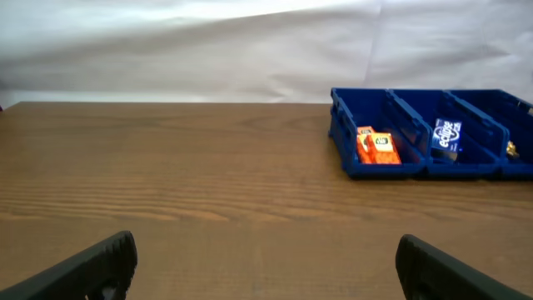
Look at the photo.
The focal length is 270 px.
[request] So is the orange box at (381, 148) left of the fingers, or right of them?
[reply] Relative to the end effector, the orange box at (381, 148) falls on the right.
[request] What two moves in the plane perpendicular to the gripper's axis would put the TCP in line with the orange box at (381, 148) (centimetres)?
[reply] Aligning the claw with the orange box at (381, 148) in the end effector's frame takes 15.4 cm to the right and 9.5 cm down.
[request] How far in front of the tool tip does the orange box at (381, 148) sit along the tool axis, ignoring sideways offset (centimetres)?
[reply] Only counting the approach direction, the orange box at (381, 148) is forward of the fingertip plane by 28.4 cm.
